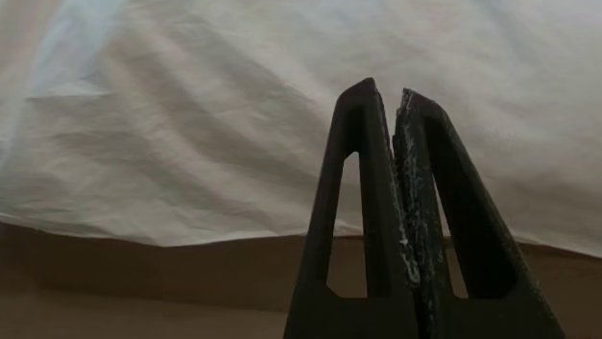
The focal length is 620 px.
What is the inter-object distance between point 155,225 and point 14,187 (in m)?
0.106

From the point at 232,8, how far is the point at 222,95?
0.063 m

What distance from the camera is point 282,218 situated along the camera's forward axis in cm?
51.1

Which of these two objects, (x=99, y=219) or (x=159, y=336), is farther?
(x=159, y=336)

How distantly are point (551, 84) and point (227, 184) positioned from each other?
252mm

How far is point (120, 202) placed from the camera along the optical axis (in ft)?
1.631

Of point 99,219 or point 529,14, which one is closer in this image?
point 529,14

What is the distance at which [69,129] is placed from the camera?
1.540 ft

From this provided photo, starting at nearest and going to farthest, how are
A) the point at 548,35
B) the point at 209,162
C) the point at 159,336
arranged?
the point at 548,35, the point at 209,162, the point at 159,336

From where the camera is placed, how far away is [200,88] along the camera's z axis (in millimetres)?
455

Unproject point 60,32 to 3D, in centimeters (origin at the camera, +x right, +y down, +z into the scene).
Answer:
(-17.3, -10.0, 45.8)

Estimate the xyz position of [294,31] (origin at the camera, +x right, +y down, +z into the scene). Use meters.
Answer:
(-0.004, -0.098, 0.440)

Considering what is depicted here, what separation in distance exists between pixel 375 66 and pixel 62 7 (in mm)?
231

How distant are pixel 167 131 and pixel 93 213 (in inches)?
3.59

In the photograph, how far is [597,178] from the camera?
42.2 centimetres

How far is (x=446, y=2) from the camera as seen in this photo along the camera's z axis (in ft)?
1.385

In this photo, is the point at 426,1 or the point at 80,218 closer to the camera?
the point at 426,1

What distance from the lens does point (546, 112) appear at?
1.347 feet

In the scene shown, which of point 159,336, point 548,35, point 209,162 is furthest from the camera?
point 159,336

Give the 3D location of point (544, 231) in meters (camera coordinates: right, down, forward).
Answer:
(0.194, 0.050, 0.485)

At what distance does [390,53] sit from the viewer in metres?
0.428

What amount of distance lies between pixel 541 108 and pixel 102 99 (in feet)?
1.019

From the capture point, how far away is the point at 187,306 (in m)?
0.891
